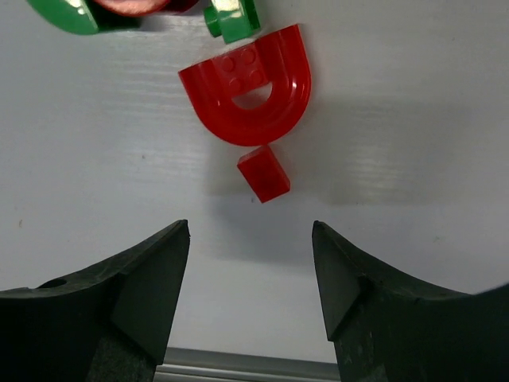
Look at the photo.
Question: If the picture were flipped upside down, would the red lego seen at (260, 167) be above the green lego seen at (232, 19)?
A) no
B) yes
Answer: B

Question: With view-space z negative in front of the camera, would the red lego seen at (260, 167) or the green lego seen at (232, 19) have a z of smaller magnitude? Choose the red lego seen at (260, 167) or the green lego seen at (232, 19).
A) the red lego
B) the green lego
Answer: B

Question: If this photo were converted to a disparity image with closer points shown lighter, which would be lighter, the green lego seen at (232, 19) or the red lego seen at (260, 167)?
A) the green lego
B) the red lego
Answer: A

